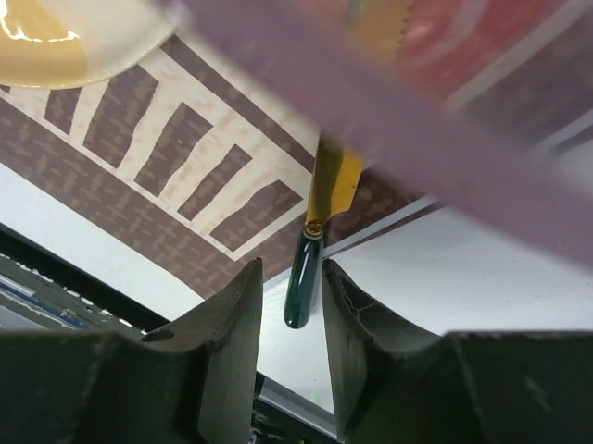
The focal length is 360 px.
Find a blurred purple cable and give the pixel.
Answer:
(389, 120)

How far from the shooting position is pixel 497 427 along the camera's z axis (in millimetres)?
29

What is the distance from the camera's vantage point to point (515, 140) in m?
0.101

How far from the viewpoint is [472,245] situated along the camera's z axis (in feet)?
0.445

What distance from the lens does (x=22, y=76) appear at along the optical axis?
0.376 feet

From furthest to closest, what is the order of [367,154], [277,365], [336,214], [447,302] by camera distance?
[277,365]
[447,302]
[336,214]
[367,154]

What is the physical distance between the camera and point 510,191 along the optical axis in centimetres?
11.4

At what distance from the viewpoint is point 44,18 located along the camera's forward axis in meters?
0.105

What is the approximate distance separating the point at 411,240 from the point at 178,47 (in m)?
0.106

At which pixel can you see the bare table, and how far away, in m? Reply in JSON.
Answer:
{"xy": [445, 277], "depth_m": 0.153}

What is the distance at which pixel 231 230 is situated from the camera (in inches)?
6.52

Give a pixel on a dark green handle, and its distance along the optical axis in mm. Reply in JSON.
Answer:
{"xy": [301, 283], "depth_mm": 165}

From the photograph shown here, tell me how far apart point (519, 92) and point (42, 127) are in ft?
0.567

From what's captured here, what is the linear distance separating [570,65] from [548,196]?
4.2cm

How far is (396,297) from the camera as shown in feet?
0.563

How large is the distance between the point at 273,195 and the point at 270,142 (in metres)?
0.025

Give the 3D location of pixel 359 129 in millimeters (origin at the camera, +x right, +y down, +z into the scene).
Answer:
(19, -29, 112)

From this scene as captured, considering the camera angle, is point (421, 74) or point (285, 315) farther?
point (285, 315)

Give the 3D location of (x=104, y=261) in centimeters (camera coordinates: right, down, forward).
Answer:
(-12.0, 2.4, 22.5)

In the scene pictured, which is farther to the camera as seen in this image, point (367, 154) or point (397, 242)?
point (397, 242)
